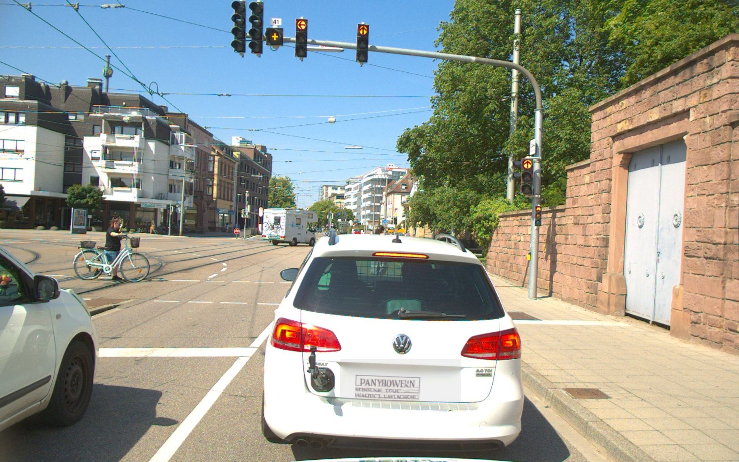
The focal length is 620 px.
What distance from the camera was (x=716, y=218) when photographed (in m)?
8.21

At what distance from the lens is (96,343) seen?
16.4 ft

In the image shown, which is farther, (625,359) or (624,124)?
(624,124)

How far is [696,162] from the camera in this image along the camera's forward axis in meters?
8.77

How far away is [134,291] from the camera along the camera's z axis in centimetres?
1372

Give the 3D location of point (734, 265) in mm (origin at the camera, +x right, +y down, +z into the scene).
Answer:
(4558, 456, 7878)

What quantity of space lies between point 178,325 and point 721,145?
7975 millimetres

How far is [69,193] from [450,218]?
144 feet

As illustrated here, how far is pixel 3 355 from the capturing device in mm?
3648

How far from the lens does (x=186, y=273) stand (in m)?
19.3

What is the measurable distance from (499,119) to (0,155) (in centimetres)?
5785

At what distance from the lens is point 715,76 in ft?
27.4

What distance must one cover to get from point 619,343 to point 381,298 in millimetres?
5680

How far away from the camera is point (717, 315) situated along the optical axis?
813 centimetres

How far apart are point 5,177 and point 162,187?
52.1 ft

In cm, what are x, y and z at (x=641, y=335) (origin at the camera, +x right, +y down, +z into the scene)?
(385, 150, 900)

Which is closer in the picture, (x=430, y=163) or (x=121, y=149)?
(x=430, y=163)

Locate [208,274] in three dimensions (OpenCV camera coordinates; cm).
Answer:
(-510, 137, 1895)

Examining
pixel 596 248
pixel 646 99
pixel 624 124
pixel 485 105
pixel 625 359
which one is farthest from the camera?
pixel 485 105

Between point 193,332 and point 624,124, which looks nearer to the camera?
point 193,332

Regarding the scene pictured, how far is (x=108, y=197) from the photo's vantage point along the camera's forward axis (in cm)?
6796

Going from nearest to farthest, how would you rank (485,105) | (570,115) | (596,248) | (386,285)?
1. (386,285)
2. (596,248)
3. (570,115)
4. (485,105)

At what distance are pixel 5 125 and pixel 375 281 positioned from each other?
7158cm
